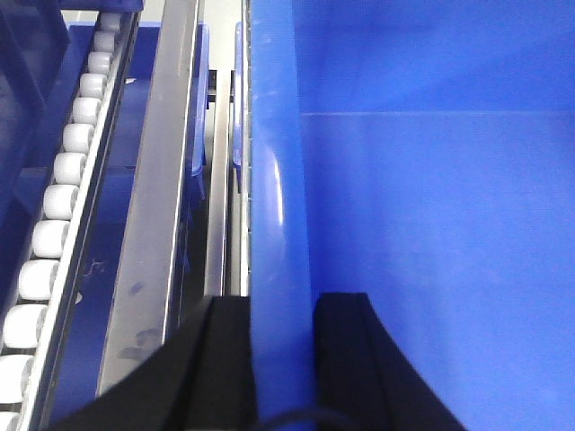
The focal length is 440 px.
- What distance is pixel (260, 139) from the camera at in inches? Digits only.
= 4.9
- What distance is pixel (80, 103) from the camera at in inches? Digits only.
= 18.4
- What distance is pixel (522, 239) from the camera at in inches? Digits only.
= 11.7
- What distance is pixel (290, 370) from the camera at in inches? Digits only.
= 3.6
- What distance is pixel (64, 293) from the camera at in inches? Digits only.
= 13.7
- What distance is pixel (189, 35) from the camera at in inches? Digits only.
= 18.7
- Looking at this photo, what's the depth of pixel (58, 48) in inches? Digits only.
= 18.6
